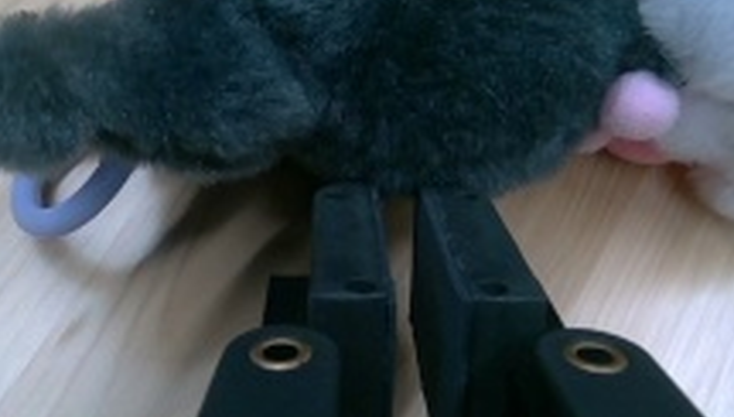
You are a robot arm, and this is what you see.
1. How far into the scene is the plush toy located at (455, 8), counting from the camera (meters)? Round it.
0.10 meters
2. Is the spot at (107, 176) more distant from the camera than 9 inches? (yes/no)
no
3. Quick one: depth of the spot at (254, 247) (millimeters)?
118 millimeters
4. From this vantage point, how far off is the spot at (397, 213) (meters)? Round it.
0.11 meters
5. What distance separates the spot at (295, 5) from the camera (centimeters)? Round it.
9 centimeters
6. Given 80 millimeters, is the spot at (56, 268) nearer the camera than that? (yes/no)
no
